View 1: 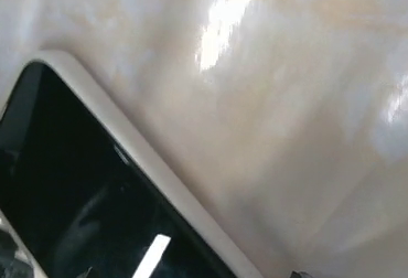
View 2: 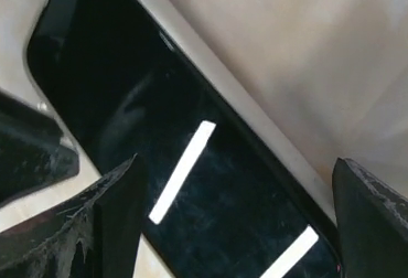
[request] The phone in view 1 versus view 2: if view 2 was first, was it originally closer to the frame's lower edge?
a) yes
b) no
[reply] b) no
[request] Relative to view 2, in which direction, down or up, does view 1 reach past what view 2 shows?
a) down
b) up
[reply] b) up
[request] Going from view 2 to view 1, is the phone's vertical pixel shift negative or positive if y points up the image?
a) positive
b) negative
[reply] b) negative
